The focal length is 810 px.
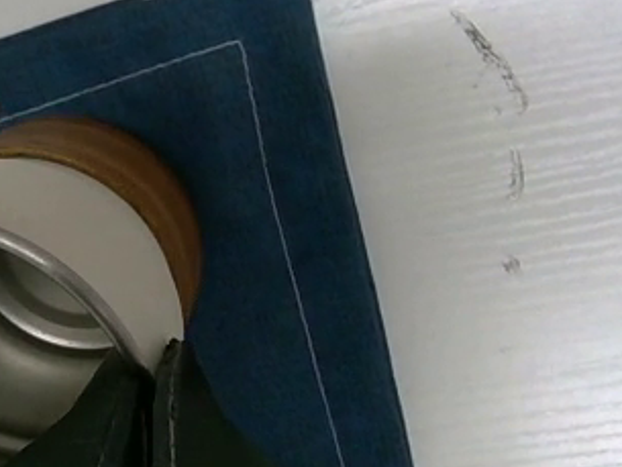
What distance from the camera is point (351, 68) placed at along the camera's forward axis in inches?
7.88

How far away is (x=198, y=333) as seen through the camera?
0.718ft

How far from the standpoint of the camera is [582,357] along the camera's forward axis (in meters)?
0.21

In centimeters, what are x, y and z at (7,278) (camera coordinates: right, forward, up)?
(-7.3, 18.6, -1.1)

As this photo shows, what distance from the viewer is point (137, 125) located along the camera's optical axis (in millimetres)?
207

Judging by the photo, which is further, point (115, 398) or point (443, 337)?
point (443, 337)

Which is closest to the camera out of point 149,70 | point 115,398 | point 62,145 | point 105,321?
point 115,398

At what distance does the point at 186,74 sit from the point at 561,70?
89 millimetres

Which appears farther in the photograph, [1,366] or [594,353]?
[594,353]

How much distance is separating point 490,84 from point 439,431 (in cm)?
9.1

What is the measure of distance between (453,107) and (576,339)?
66 mm

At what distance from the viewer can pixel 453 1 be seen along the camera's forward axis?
195 mm

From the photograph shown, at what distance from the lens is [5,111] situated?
0.21 meters

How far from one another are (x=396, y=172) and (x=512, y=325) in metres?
0.05

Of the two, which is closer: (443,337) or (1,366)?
(1,366)

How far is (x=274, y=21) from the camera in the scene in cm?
19.8

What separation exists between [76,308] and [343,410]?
0.08 m

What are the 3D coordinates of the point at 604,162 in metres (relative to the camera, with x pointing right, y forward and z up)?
(0.068, 0.201, 0.017)

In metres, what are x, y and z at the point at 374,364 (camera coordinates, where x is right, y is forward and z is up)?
(0.016, 0.217, -0.034)

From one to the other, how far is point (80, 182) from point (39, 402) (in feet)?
0.19

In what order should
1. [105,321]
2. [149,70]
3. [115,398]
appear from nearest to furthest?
1. [115,398]
2. [105,321]
3. [149,70]

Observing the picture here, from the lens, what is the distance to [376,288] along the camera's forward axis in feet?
0.70

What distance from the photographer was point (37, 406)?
18.1 cm
